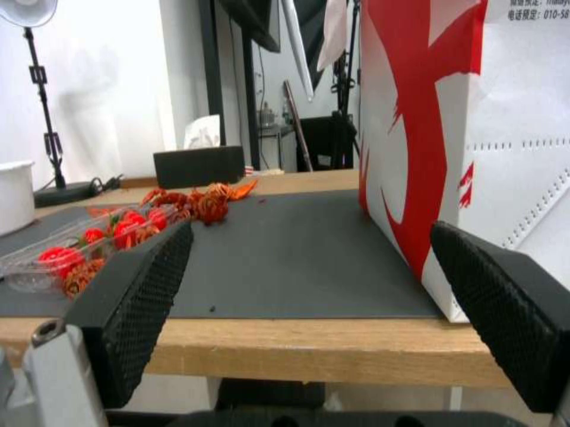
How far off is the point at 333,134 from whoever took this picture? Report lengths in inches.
88
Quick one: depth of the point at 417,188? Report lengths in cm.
24
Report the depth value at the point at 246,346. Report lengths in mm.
214
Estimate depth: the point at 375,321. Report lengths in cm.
22
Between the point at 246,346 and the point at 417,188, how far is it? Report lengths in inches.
7
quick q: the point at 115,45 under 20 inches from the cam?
No
